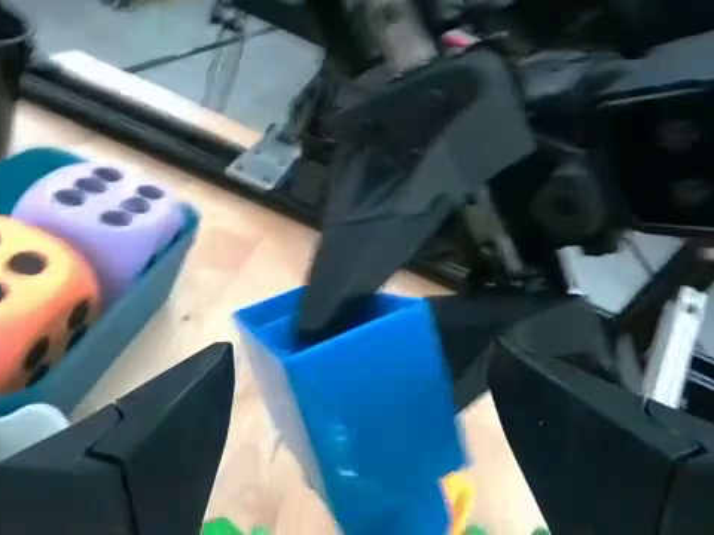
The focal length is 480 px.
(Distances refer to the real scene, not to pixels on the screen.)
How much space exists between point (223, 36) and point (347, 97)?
0.87 m

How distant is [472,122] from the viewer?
4.91 inches

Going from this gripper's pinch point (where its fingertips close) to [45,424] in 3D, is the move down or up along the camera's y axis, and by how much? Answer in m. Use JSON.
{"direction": "down", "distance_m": 0.036}

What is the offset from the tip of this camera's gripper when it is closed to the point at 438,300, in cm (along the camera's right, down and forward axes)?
(3.0, -0.7, 7.9)

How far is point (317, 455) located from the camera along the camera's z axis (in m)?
0.10

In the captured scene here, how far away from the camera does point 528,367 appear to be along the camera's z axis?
0.09 m

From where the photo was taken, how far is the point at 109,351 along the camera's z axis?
255 mm

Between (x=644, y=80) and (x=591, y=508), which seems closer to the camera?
(x=591, y=508)

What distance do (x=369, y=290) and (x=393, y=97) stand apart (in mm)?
57

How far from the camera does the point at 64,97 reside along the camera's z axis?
48.0 cm

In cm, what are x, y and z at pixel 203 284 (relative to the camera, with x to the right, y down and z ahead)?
(-12.1, 1.3, 36.8)

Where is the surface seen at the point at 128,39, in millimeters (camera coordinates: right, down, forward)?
(-1463, -1463, 2963)

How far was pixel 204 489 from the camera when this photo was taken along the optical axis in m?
0.08

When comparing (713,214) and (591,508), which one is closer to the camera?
(591,508)

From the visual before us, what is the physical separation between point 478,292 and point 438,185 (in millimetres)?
68

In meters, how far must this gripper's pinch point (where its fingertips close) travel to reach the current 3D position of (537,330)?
0.07

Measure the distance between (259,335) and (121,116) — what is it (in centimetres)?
47.7

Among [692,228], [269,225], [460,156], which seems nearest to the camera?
[460,156]

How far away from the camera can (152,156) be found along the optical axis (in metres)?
0.48

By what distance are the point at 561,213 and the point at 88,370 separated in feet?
0.75

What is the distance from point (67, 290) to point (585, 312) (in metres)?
0.21

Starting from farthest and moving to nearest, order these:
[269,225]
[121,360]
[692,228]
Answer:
[269,225] → [121,360] → [692,228]

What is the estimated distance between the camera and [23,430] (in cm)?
16.8

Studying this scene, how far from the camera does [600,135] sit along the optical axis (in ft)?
0.49

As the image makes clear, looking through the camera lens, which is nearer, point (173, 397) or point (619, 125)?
point (173, 397)

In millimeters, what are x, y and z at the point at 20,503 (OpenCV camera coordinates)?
(-29, 20, 39)

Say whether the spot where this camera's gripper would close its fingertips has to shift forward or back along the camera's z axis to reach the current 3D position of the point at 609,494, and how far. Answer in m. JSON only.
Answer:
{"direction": "back", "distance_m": 0.037}
